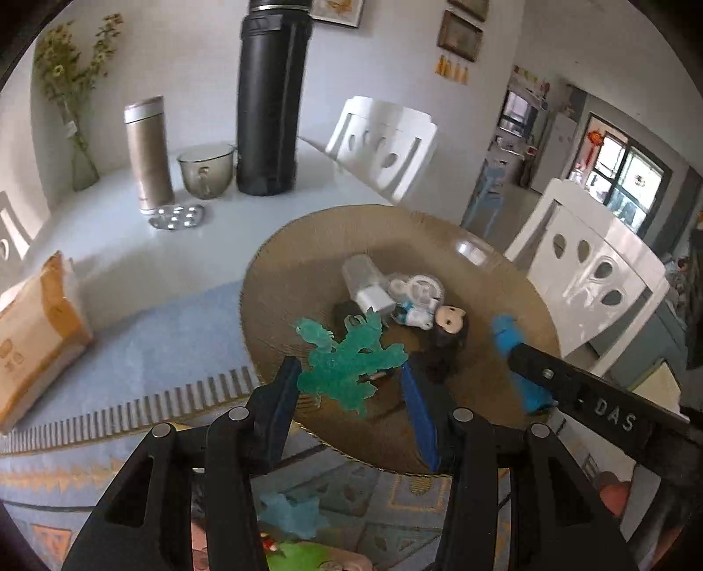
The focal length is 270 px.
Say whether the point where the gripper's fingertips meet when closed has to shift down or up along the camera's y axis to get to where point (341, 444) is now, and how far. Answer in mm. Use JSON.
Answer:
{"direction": "down", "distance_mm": 49}

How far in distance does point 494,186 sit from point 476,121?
0.652 meters

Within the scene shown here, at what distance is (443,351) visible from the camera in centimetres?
23.1

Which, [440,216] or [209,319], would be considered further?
[440,216]

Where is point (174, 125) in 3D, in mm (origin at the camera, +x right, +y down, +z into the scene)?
(-503, -484, 546)

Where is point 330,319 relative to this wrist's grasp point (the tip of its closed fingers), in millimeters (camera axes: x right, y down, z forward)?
(-16, -11, 118)

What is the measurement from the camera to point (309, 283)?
9.74 inches

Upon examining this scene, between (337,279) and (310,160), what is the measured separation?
0.456 metres

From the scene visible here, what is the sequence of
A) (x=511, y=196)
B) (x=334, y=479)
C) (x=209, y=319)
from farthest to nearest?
1. (x=511, y=196)
2. (x=209, y=319)
3. (x=334, y=479)

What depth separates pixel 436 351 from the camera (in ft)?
0.763

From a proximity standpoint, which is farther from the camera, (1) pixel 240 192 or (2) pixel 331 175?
(2) pixel 331 175

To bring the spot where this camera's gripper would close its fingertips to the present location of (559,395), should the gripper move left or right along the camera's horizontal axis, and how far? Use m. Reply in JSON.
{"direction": "right", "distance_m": 0.103}

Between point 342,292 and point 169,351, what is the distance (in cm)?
17.9

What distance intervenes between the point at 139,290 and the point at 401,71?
42.06 inches

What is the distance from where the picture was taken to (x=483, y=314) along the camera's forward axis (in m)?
0.260

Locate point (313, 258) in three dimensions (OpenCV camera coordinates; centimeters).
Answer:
(-3.3, -3.3, 25.6)

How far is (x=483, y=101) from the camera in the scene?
98.8 centimetres

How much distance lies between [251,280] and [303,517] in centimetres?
16.4

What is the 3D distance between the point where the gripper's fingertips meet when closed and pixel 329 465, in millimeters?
96

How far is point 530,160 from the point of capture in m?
3.330

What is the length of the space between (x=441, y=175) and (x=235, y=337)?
1.333m

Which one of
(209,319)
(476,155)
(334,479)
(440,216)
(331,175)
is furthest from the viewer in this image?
(440,216)

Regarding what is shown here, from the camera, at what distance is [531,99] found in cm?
260.3

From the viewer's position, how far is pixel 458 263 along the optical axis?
0.923ft

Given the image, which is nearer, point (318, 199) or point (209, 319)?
point (209, 319)

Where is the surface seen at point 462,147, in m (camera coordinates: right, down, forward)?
(0.586, -0.752, 1.162)

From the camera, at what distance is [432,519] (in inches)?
5.47
